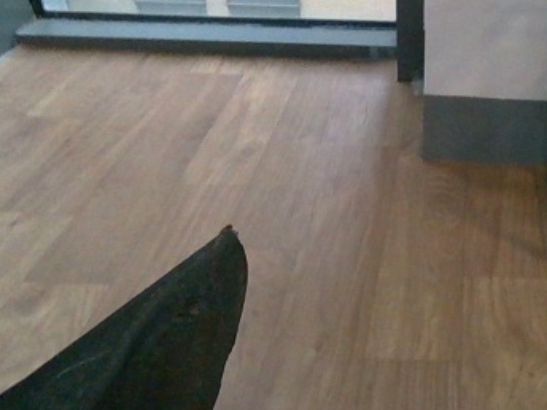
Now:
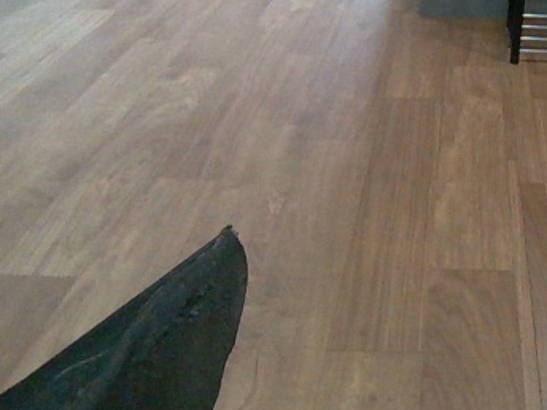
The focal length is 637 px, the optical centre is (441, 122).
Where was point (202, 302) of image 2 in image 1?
on the gripper
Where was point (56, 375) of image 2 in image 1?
on the gripper
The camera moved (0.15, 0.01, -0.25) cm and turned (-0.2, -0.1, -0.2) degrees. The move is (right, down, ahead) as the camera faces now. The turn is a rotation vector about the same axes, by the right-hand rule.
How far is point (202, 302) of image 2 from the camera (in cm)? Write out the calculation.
Same point in image 1: it moves with the camera, so can't triangulate
Depth: about 8.3 cm
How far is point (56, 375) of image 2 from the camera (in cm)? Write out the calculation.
Same point in image 1: it moves with the camera, so can't triangulate
Depth: about 6.8 cm
